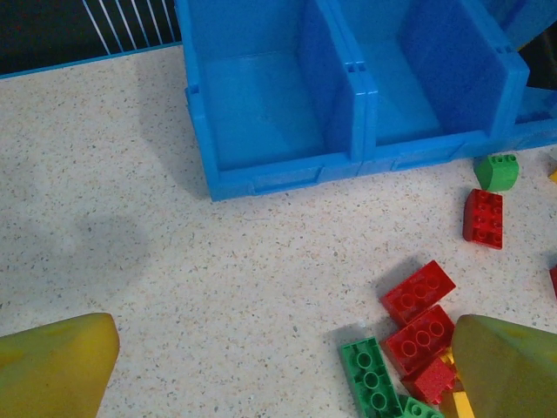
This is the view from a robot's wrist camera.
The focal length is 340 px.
closer to camera (the green brick located at (370, 377) vs the point at (370, 246)):
the green brick located at (370, 377)
depth of the point at (372, 104):
30.4 centimeters
depth margin the point at (50, 313) over the point at (494, 369):
23.9 centimeters
camera-to-point at (215, 100) distance:
42.6 centimeters
